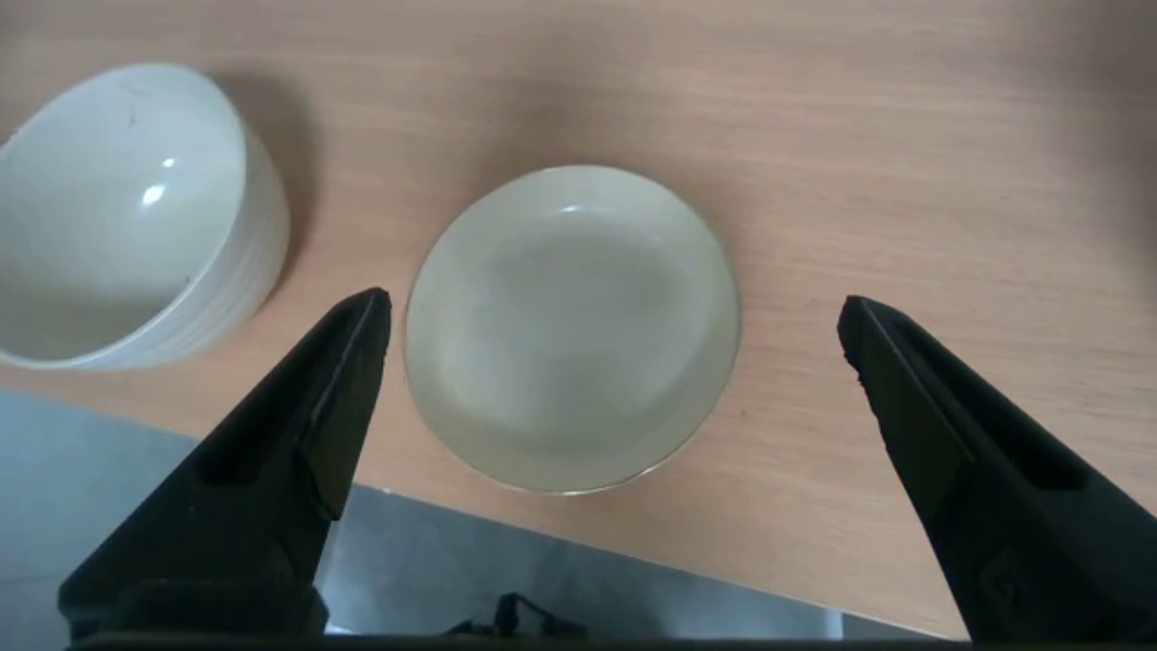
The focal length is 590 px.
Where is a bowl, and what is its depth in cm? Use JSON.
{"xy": [125, 208], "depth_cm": 32.2}
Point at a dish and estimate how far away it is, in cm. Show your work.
Pixel: (572, 326)
Edges: (405, 330), (738, 330)
Size in the image = 738 - 405 = 333 px
True size ~ 14.7 cm
Distance = focal length * true size / size in the image = 590 * 14.7 / 333 = 26.0 cm
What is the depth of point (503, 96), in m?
0.337
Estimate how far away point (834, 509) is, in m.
0.240
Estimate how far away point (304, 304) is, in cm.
32.6
